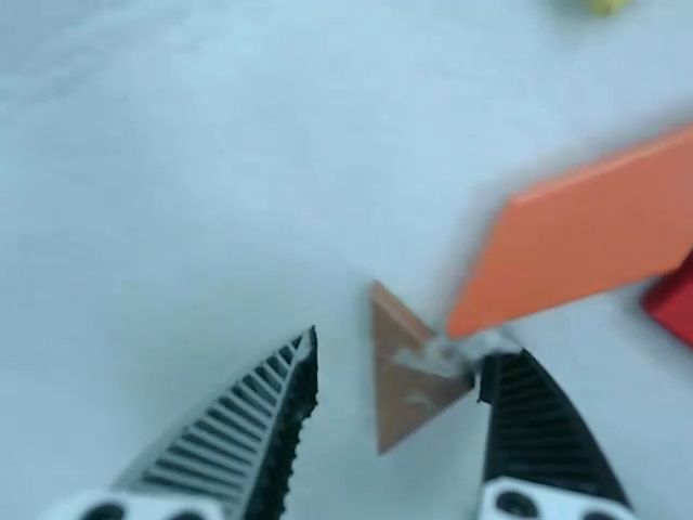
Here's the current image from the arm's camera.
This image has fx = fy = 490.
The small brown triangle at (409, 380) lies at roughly 12.0 cm from the camera.
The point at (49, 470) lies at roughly 16.2 cm from the camera.
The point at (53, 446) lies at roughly 15.7 cm from the camera.
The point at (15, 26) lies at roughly 11.2 cm from the camera.
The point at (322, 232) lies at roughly 11.3 cm from the camera.
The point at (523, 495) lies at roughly 7.6 cm from the camera.
